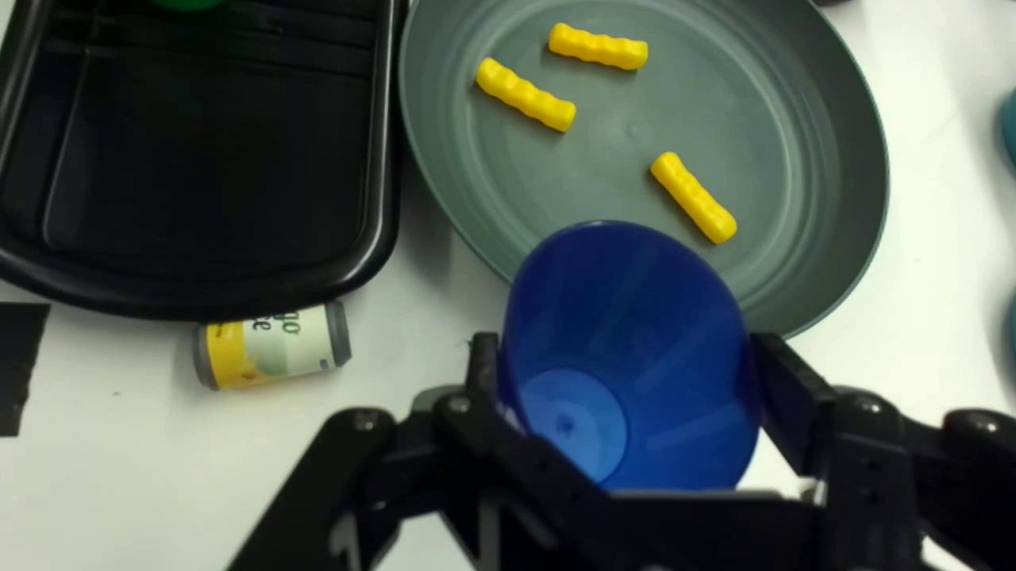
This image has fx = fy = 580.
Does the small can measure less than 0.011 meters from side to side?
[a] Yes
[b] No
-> b
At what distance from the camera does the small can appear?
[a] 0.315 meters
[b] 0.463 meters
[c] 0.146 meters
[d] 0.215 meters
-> d
